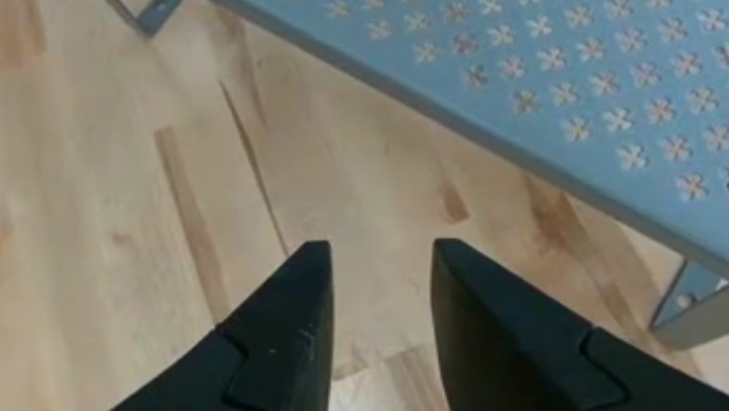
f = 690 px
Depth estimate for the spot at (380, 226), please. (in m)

~0.339 m

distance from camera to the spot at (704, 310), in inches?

~9.8 in

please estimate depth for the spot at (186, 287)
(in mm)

~344 mm

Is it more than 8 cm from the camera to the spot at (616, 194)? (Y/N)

Y

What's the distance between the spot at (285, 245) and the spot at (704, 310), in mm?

~185 mm

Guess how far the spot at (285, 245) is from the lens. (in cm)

~34.2 cm

